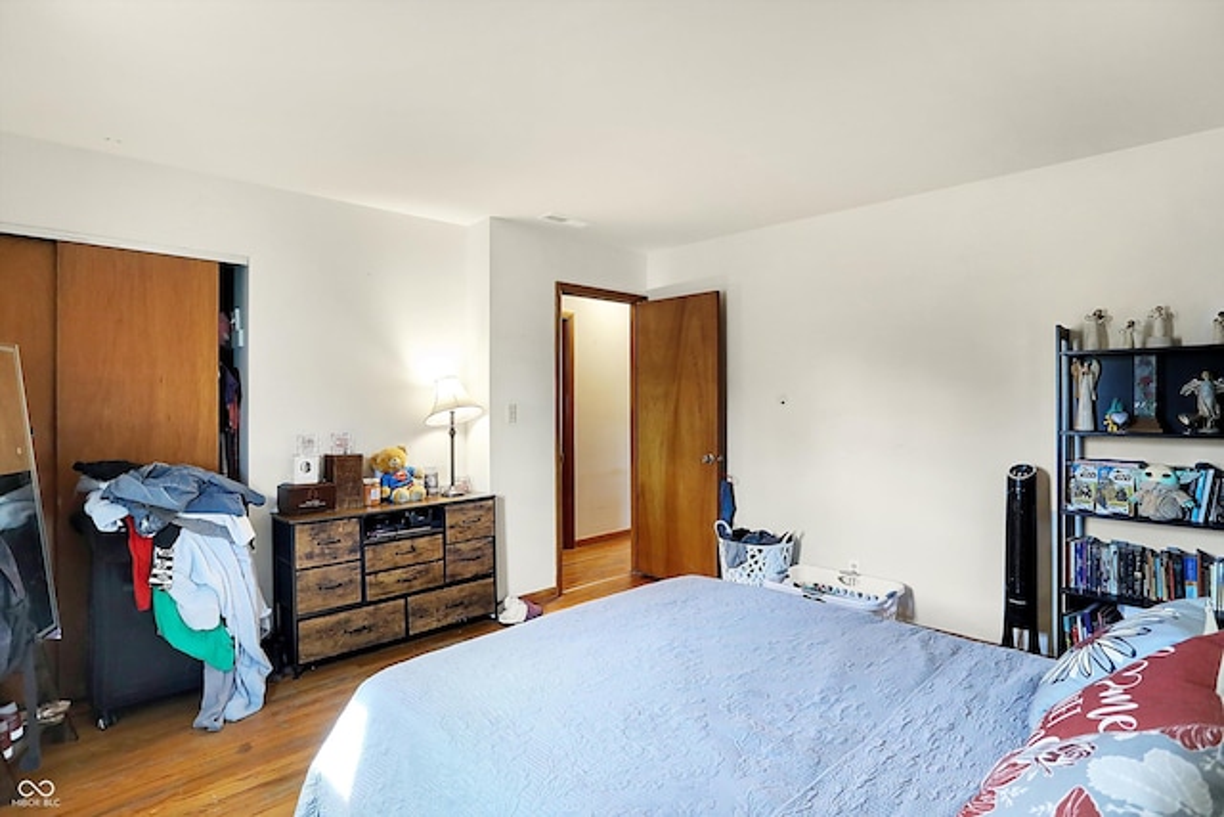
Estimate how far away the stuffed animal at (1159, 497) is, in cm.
272.5
